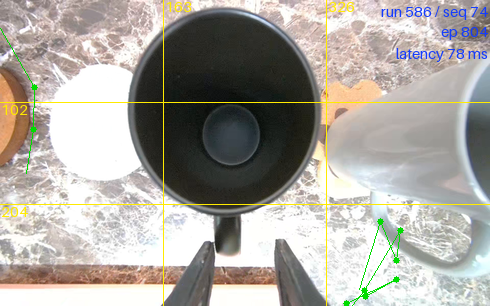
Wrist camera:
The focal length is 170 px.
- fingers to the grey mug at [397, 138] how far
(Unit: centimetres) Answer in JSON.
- {"answer_cm": 10.9}
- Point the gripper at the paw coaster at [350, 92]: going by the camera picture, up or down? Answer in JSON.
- {"answer": "up"}
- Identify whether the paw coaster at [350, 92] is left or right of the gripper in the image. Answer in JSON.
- {"answer": "right"}
